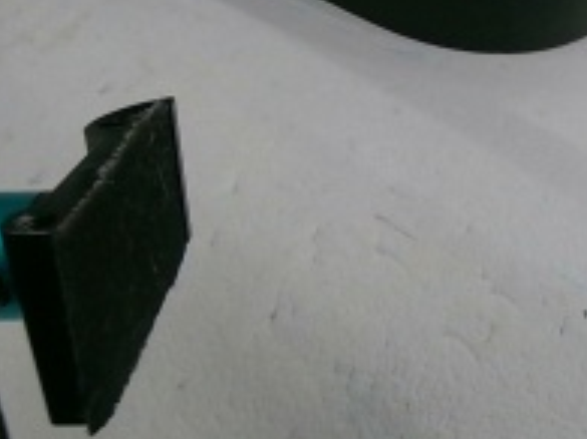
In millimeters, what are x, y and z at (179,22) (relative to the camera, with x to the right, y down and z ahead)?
(-40, -70, 232)

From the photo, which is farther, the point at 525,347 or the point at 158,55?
the point at 158,55

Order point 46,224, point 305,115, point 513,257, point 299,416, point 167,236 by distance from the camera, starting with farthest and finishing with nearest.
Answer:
point 305,115 → point 513,257 → point 299,416 → point 167,236 → point 46,224

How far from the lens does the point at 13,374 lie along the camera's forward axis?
6.39 inches

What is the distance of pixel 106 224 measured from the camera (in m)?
0.086

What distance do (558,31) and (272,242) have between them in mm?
130

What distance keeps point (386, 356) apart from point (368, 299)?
16mm

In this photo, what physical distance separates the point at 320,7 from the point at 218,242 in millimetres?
106

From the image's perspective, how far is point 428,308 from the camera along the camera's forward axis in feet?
0.573

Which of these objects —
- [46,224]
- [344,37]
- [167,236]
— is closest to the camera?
[46,224]

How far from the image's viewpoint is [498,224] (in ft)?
0.621

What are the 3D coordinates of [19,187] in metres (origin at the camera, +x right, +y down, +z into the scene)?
(-0.076, -0.009, 0.192)

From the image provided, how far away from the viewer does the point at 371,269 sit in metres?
0.181

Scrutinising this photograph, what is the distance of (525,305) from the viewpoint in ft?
0.576

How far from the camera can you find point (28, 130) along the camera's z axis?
7.99 inches

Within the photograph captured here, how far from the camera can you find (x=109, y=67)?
0.218m

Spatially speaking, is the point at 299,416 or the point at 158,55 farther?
the point at 158,55

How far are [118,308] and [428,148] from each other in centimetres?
13.7

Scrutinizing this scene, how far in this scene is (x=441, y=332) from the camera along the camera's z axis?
171 mm

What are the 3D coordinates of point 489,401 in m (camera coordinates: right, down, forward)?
(0.049, 0.045, 0.161)

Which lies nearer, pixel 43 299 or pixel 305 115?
pixel 43 299

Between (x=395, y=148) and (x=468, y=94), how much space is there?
1.46 inches

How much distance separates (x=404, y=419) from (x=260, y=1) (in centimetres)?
15.7
